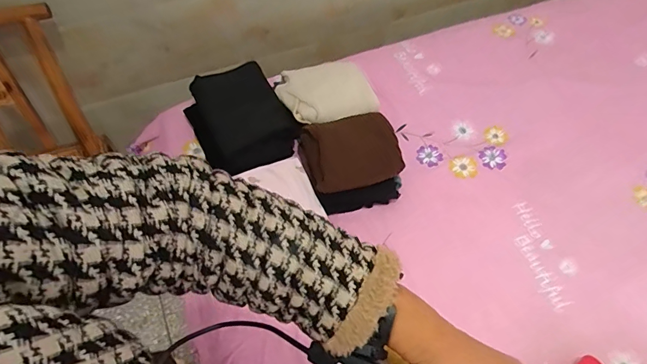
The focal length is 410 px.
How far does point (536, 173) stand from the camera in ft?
3.27

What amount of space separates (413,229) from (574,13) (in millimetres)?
914

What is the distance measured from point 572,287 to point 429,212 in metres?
0.33

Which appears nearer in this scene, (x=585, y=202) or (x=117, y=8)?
(x=585, y=202)

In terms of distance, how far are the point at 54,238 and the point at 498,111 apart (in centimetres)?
105.4

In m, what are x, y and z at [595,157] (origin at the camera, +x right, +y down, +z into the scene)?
(0.674, -0.060, 1.019)

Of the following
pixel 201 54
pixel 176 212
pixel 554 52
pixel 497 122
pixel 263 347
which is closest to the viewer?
pixel 176 212

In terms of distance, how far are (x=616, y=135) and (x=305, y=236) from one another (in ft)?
3.49

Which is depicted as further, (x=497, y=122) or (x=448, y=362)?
(x=497, y=122)

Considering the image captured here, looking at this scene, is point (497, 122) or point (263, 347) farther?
point (497, 122)

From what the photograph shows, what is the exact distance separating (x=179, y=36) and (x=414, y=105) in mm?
742

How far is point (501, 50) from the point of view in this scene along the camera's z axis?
1.16 metres

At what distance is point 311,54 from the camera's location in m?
1.57

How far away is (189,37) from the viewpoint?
126.2 cm

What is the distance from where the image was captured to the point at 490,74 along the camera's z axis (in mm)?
1109

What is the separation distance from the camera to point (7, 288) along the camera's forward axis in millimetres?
208

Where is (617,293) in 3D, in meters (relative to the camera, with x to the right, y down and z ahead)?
(0.597, 0.226, 0.834)

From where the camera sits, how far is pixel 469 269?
888mm

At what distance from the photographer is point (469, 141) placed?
3.398 feet

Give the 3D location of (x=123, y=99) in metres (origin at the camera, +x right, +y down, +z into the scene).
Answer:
(-0.658, -0.269, 1.348)

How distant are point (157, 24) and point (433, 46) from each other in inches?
31.15

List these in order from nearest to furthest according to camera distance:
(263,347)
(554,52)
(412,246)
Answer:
(263,347) < (412,246) < (554,52)

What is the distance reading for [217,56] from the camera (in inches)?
54.07
